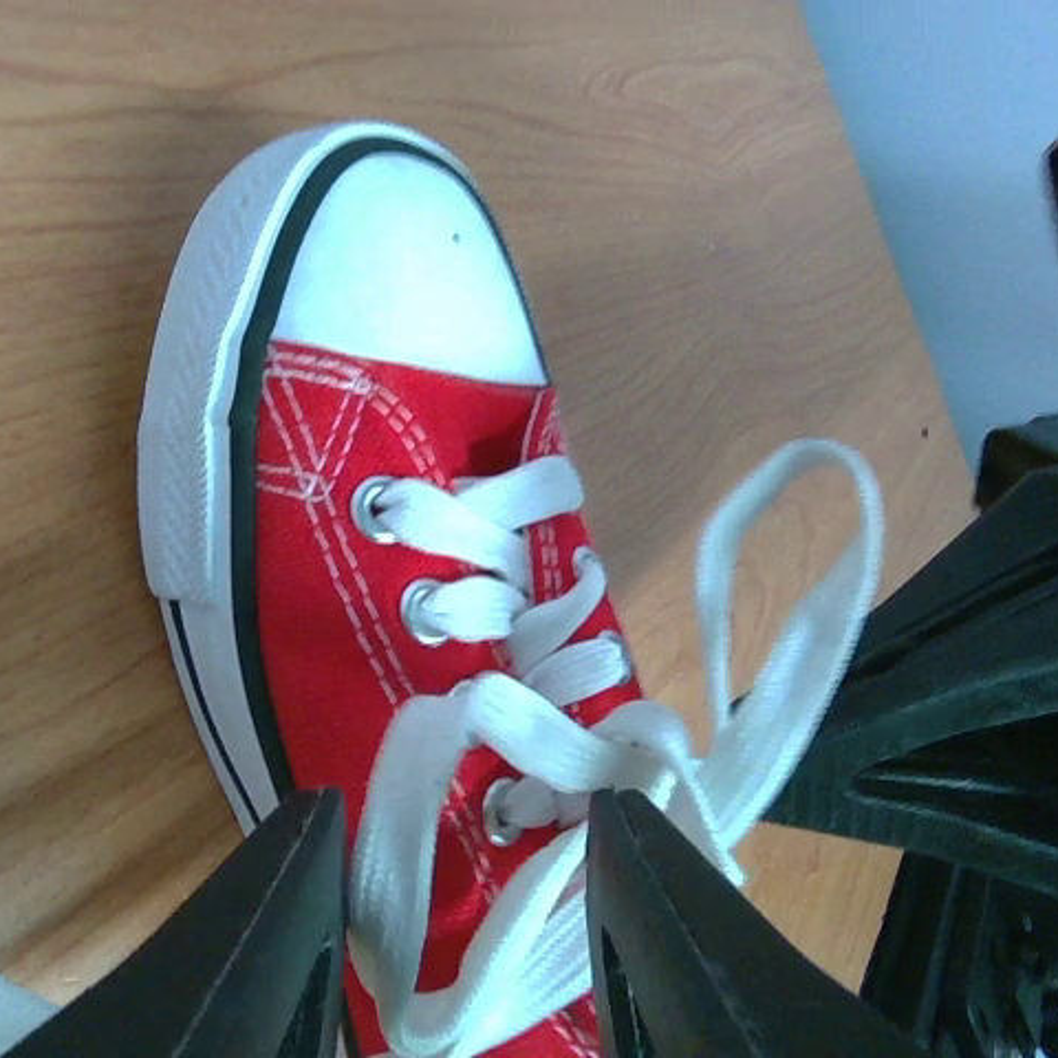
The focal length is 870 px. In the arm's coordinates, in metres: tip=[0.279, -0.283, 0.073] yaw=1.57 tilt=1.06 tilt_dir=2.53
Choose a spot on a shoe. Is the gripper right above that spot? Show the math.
Shoe: pixel (375, 571)
Spot straight below the gripper: (180, 847)
Offset right in the image ~ 0.002 m
Offset up in the image ~ 0.036 m
Image right, in the arm's axes = (cos(yaw), sin(yaw)) = (cos(1.57), sin(1.57)) = (0.001, 1.000)
Image up, in the arm's axes = (-sin(yaw), cos(yaw)) = (-1.000, 0.001)
Move = offset right * image right + offset up * image up = 0.002 * (0.001, 1.000) + 0.036 * (-1.000, 0.001) = (-0.036, 0.002) m
Target = tip + move = (0.279, -0.283) + (-0.036, 0.002) = (0.243, -0.281) m
Distance to move = sqrt((-0.036)**2 + 0.002**2) = 0.036 m
Lined up (within 0.02 m)? 0.036 >= 0.02, so no
